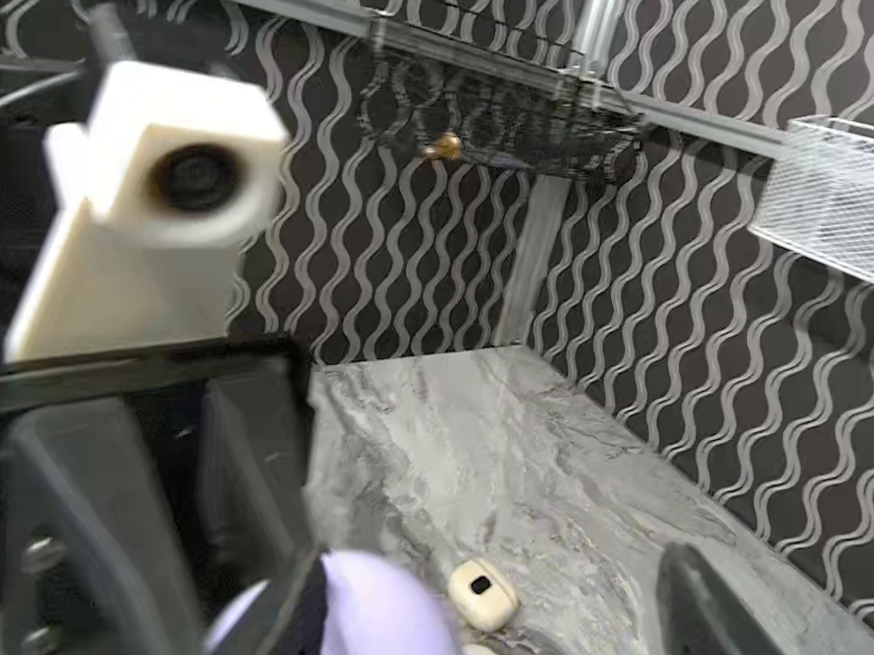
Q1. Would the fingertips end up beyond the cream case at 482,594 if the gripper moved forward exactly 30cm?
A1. Yes

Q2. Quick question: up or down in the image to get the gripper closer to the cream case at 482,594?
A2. Down

